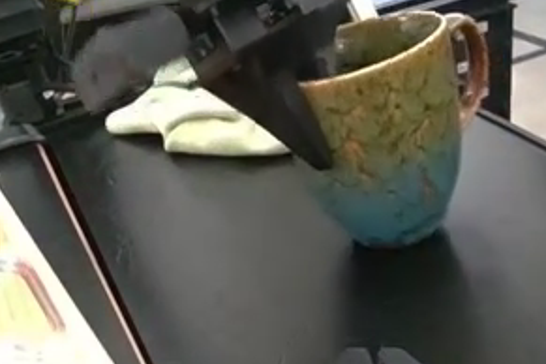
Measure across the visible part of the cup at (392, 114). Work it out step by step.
Actual size ≈ 13.3 cm
Edge pixels: (389, 247), (395, 16)
Size in pixels = √((395 − 389)² + (247 − 16)²) = 231 px
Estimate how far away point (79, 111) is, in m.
0.676
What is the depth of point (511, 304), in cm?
31.9
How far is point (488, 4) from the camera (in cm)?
78.8
